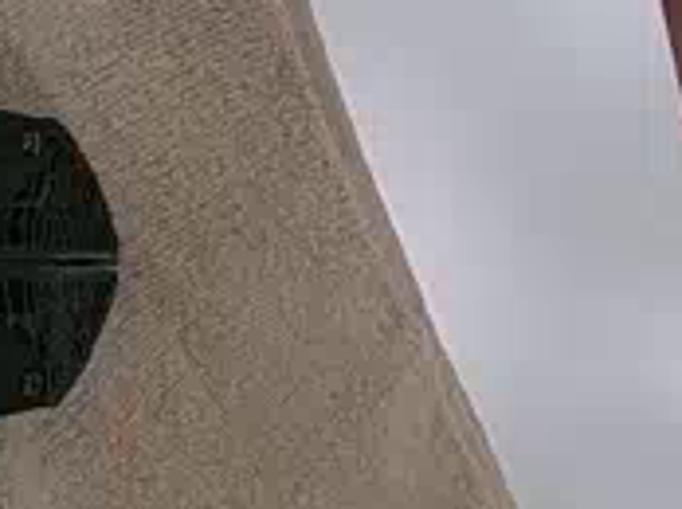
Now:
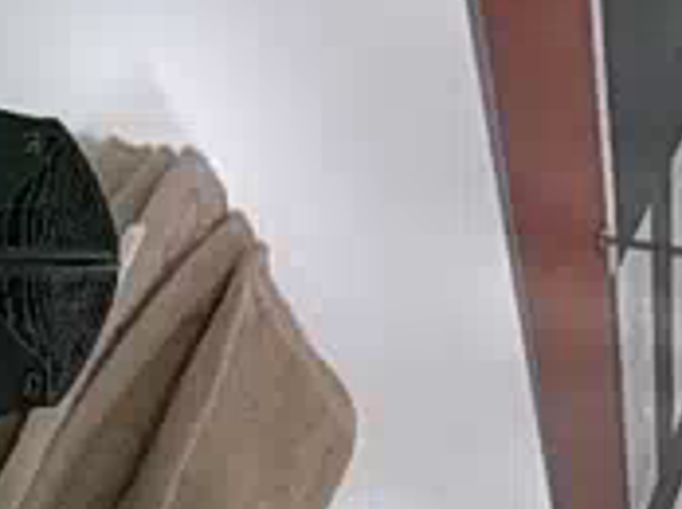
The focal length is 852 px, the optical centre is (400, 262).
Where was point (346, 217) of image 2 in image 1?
[533, 226]
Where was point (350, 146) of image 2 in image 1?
[532, 136]
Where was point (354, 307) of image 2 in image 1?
[550, 341]
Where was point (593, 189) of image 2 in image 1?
out of view
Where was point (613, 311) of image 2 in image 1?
out of view
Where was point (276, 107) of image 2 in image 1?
[439, 81]
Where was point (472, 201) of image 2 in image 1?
[676, 212]
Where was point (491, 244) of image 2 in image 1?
out of view
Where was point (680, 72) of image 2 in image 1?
out of view
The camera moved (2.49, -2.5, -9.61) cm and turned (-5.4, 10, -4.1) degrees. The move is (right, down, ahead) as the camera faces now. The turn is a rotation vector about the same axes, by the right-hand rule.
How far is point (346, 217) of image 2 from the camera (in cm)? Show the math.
Match in image 1: (533, 226)
Lens distortion: small
Without the rotation = (533, 226) rotated by (5.4, -10, 4.1) degrees = (389, 150)
Parallax in y = 150 - 217 = -67 px
Pixels from centre = 150 - 262 = -112 px
Depth = (focal length * move down - pixels from centre * move ahead) / parallax = (852 * (-2.5) - (-112) * (-9.61)) / (-67) = (-2130 - 1076.32) / (-67) = -3206.32 / (-67) = 47.9 cm
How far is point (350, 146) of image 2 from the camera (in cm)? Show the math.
Match in image 1: (532, 136)
Lens distortion: small
Without the rotation = (532, 136) rotated by (5.4, -10, 4.1) degrees = (395, 59)
Parallax in y = 59 - 146 = -87 px
Pixels from centre = 59 - 262 = -203 px
Depth = (focal length * move down - pixels from centre * move ahead) / parallax = (852 * (-2.5) - (-203) * (-9.61)) / (-87) = (-2130 - 1950.83) / (-87) = -4080.83 / (-87) = 46.9 cm
